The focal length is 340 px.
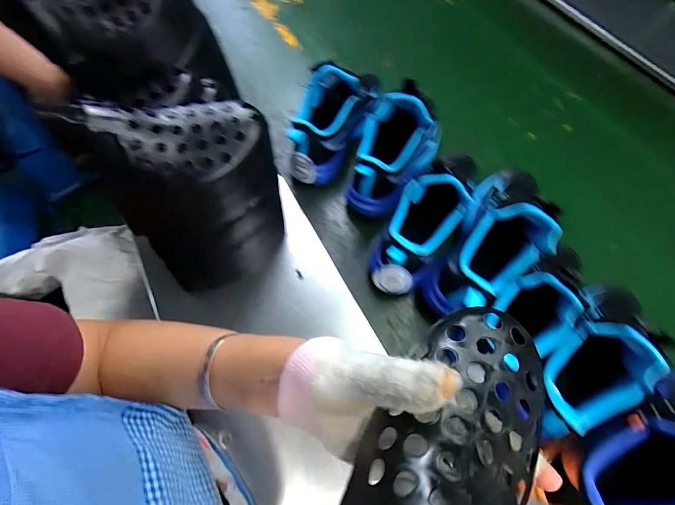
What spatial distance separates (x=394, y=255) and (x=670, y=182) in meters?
0.619

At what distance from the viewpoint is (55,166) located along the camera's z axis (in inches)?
46.22

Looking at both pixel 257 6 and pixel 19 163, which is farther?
pixel 19 163

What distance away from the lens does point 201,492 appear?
257mm

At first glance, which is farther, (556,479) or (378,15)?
(378,15)

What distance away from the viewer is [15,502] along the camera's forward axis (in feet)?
0.485

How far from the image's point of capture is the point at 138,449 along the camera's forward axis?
0.217 meters

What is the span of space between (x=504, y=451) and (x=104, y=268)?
0.677 m

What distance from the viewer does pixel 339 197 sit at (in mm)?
550

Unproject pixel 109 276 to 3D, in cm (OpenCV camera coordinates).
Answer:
(-41.3, 4.4, 61.3)

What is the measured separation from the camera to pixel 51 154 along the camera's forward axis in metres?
1.134

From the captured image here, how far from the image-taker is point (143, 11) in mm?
370

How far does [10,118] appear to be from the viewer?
1070mm

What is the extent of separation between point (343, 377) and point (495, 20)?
3.247 ft

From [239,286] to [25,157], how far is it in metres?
1.212

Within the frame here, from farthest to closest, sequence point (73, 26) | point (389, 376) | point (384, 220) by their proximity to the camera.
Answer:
point (384, 220), point (73, 26), point (389, 376)

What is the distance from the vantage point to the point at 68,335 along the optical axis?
257 mm

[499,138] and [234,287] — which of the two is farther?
[499,138]

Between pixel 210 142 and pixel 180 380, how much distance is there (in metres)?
0.205

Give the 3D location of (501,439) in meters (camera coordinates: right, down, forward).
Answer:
(0.076, 0.087, 0.156)

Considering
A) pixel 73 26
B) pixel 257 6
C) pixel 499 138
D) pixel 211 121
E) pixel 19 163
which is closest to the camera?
pixel 211 121

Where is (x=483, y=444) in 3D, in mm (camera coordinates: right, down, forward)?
(65, 86, 150)

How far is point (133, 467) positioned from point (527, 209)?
0.407 m
